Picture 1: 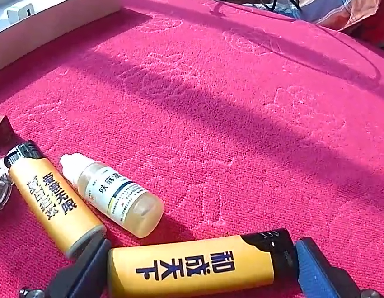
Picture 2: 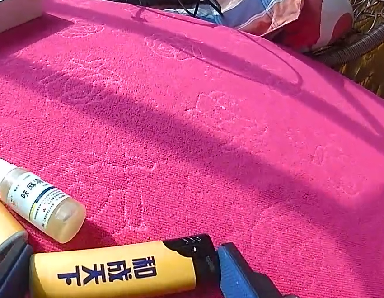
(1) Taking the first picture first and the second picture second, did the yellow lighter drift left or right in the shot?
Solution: left
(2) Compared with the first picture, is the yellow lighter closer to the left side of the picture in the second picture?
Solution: yes
